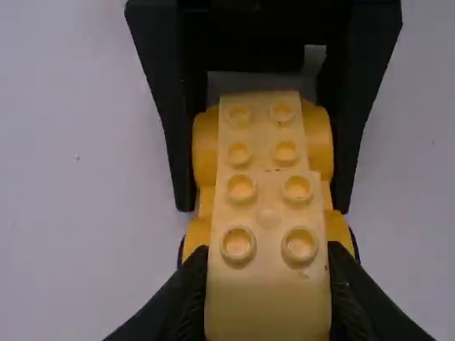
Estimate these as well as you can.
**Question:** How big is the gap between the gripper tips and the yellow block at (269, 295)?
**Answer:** 0.012 m.

